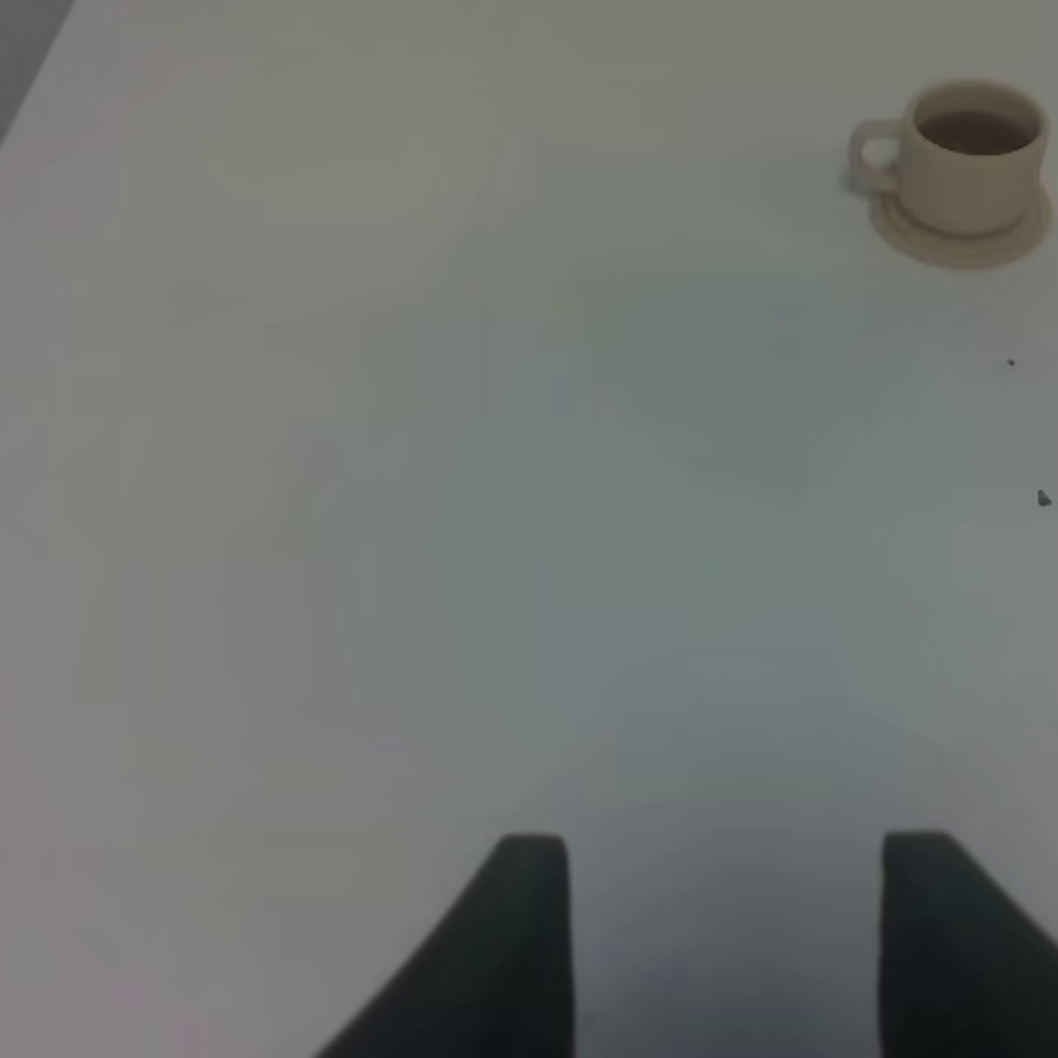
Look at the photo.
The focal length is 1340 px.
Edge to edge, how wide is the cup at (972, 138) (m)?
I'd estimate 0.058 m.
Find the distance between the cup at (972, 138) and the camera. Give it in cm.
About 54.6 cm.
